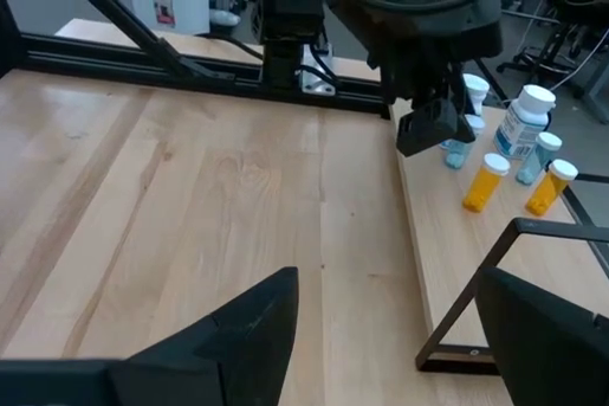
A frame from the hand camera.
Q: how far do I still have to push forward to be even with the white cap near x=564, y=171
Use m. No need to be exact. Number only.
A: 0.28
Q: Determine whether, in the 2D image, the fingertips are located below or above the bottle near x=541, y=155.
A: below
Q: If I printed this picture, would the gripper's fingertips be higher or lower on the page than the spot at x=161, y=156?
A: lower
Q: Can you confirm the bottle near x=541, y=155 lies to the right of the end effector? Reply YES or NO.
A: YES
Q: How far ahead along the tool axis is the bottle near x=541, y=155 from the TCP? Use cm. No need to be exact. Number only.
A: 34
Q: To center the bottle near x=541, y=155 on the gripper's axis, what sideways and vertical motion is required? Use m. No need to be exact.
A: 0.21 to the right, 0.03 down
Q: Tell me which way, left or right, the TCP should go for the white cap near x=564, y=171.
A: right
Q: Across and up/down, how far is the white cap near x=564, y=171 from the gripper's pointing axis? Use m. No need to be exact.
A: 0.21 to the right, 0.04 down
